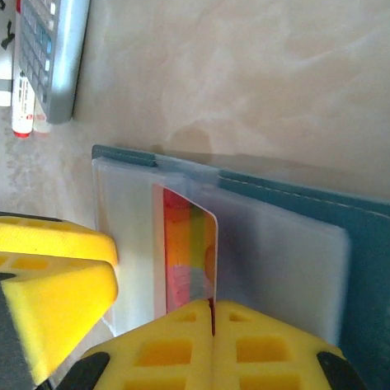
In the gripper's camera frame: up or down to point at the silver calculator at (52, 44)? up
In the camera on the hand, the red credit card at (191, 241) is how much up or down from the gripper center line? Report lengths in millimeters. 7 millimetres up
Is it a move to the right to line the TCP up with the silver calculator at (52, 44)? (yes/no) no
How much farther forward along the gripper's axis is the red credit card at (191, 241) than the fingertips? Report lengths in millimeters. approximately 28 millimetres
